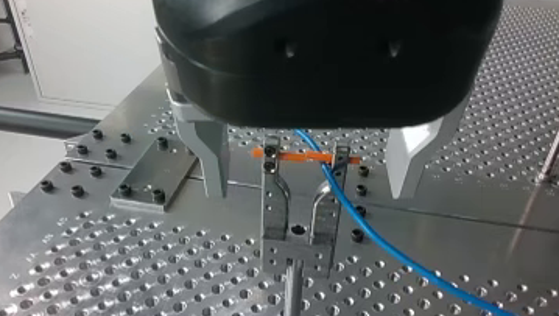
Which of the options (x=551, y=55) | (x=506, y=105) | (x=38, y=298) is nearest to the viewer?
(x=38, y=298)

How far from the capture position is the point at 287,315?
0.232 metres

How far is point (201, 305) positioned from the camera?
12.45 inches

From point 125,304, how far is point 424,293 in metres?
0.205

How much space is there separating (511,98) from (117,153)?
0.464 m

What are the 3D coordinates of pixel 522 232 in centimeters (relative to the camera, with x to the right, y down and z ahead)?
(19.7, 6.1, 38.7)

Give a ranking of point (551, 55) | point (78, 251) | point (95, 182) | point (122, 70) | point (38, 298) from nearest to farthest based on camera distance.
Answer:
1. point (38, 298)
2. point (78, 251)
3. point (95, 182)
4. point (551, 55)
5. point (122, 70)

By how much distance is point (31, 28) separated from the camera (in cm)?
176.6

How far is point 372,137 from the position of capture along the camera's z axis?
503mm

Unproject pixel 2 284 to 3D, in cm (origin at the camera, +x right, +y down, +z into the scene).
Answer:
(-19.3, 8.8, 32.7)

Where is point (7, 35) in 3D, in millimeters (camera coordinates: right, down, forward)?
(-1178, -532, 2051)

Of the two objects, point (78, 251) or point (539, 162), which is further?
point (539, 162)

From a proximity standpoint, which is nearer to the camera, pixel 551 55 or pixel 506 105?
pixel 506 105

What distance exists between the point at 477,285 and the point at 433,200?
97 mm

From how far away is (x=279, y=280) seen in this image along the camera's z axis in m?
0.343

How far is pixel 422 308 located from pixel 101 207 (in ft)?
0.867

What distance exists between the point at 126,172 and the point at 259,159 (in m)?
0.125

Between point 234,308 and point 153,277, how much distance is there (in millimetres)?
65

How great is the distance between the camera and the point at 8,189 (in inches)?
59.53

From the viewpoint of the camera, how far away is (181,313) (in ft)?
1.020

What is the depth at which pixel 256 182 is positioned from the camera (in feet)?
1.414

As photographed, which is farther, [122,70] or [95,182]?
[122,70]

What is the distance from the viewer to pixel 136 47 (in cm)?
171.7
